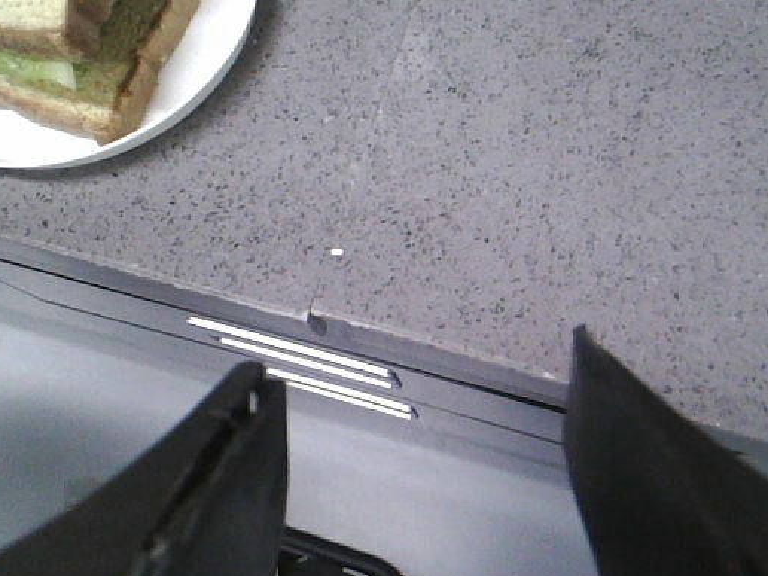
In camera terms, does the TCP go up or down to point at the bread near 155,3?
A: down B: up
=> B
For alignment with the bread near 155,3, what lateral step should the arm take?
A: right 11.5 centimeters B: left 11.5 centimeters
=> B
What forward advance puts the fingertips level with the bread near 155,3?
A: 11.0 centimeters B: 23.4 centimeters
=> B
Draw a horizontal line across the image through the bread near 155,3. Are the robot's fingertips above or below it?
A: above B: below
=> B
